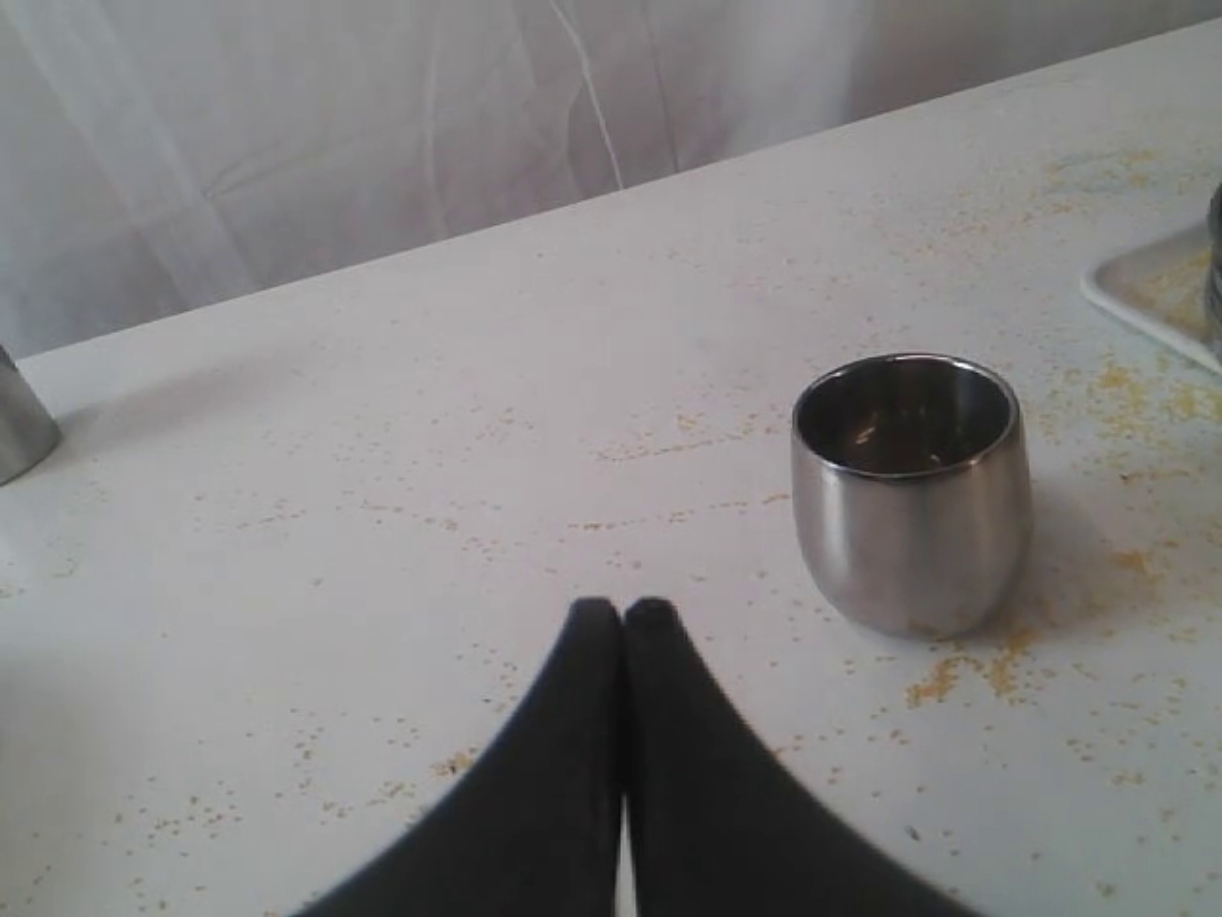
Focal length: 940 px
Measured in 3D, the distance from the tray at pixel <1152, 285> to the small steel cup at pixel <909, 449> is 20.7 cm.
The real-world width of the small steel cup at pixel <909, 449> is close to 7.1 cm.
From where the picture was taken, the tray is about 44.6 cm away.
